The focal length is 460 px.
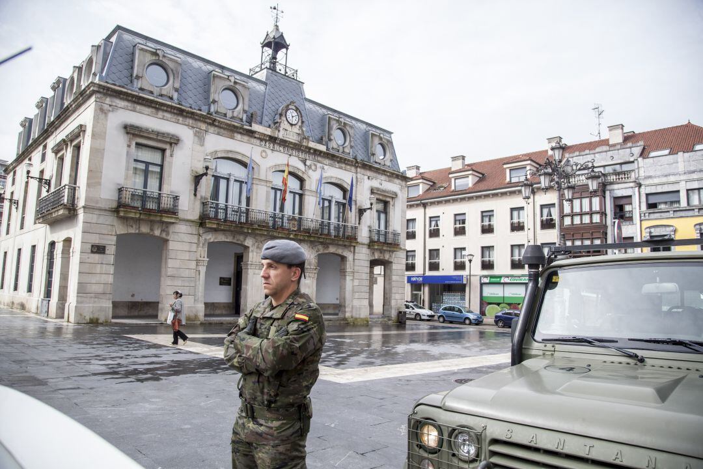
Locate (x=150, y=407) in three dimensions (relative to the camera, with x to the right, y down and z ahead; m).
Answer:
(-2.60, 2.24, 6.02)

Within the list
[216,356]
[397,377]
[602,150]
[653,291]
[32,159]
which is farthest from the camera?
[602,150]

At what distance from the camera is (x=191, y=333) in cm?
1694

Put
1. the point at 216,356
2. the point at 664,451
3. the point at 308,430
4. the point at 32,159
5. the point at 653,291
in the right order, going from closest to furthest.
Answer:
the point at 664,451 → the point at 308,430 → the point at 653,291 → the point at 216,356 → the point at 32,159

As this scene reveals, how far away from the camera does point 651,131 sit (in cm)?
3503

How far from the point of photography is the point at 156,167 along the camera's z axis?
20500 mm

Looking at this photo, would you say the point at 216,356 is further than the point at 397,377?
Yes

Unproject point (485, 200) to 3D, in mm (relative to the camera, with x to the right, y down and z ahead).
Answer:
(11159, -2851, 38750)

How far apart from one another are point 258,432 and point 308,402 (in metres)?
0.34

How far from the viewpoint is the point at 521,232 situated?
36.5 metres

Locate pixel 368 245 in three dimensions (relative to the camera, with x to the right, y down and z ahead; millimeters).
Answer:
(1029, 706, 28797)

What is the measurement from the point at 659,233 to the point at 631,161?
20.6ft

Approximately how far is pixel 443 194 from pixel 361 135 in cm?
1390

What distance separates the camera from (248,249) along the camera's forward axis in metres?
23.0

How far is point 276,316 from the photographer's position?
9.04 feet

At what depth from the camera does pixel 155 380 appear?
7781 millimetres

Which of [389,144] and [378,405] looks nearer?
[378,405]

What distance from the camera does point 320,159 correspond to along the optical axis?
26.8 metres

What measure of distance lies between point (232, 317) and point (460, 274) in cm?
2237

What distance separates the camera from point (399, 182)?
31.3 m

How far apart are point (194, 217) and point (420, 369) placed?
14382 millimetres

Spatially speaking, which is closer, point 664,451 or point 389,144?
point 664,451

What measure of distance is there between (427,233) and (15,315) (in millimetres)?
31005
